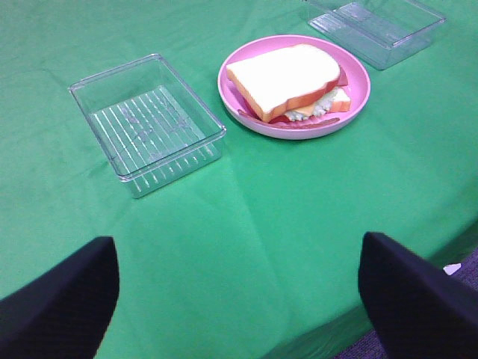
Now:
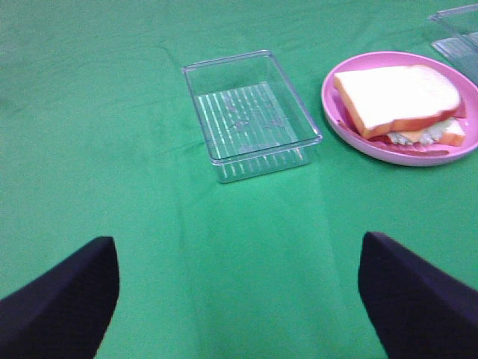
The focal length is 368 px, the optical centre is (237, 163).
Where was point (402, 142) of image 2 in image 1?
[299, 118]
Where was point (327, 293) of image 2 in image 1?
[261, 278]
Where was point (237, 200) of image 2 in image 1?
[156, 211]
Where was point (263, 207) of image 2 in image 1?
[184, 211]
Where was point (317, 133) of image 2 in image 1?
[221, 127]
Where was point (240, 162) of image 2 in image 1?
[152, 172]
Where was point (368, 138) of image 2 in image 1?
[268, 121]
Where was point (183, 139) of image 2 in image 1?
[86, 162]
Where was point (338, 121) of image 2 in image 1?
[239, 111]
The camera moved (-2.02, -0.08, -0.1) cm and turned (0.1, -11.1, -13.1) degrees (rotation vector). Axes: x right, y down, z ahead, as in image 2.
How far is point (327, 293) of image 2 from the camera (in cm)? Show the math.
In image 1: (261, 278)
Lens distortion: small
With the camera's turn undone = (261, 278) rotated by (-0.1, 11.1, 13.1) degrees = (306, 292)
Shift in x = 306 - 327 = -21 px
Pixels from centre = 306 - 237 = 69 px
Depth = (focal length * move right - pixels from centre * move ahead) / shift = (368 * (-2.02) - 69 * (-0.1)) / (-21) = (-743.36 - (-6.9)) / (-21) = -736.46 / (-21) = 35.1 cm
